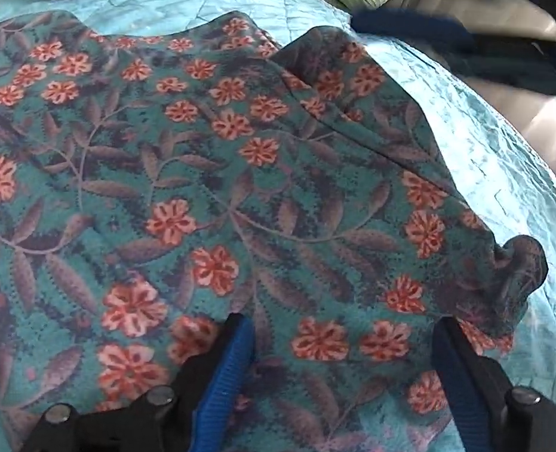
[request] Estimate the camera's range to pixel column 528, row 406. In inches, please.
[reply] About 2.4 inches.
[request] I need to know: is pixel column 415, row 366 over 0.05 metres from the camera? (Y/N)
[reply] Y.
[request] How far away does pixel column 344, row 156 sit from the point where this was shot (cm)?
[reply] About 16.3 centimetres.
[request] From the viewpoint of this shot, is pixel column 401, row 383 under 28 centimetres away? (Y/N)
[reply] Y.
